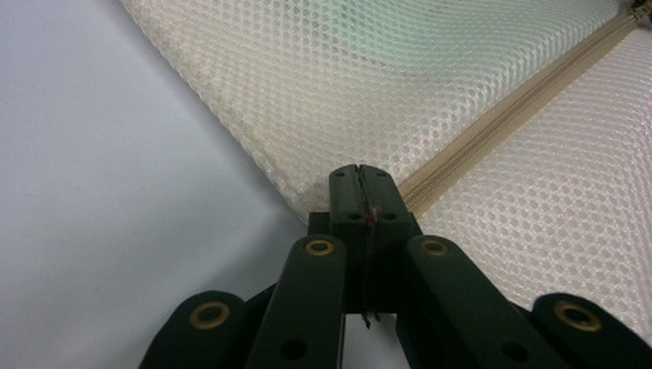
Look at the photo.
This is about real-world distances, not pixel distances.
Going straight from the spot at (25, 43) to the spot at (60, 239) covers 0.081 metres.
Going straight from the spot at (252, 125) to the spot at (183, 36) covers 0.047 metres.
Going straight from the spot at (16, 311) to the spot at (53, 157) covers 0.047 metres.
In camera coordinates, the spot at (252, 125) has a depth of 0.119 metres.
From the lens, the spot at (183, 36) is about 0.128 metres away.
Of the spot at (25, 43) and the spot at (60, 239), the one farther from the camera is the spot at (25, 43).
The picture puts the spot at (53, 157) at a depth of 0.107 metres.
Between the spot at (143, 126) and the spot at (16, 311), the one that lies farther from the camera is the spot at (143, 126).
